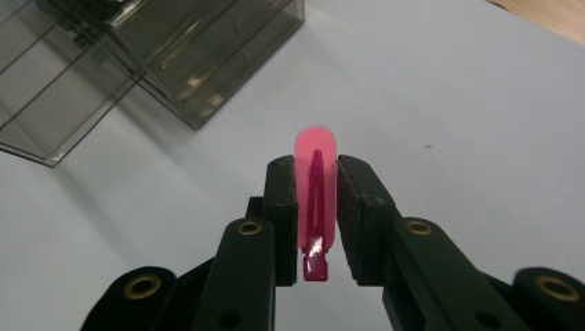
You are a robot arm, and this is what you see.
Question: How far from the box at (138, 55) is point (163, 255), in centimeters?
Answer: About 12.6cm, straight-line.

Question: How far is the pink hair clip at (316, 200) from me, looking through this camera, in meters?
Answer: Its depth is about 0.097m.

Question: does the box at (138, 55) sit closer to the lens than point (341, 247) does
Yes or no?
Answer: yes

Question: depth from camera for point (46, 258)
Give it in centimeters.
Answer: Depth: 20.6cm.

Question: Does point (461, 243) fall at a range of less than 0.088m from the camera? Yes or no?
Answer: no

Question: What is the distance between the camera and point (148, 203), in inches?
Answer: About 8.4in from the camera.

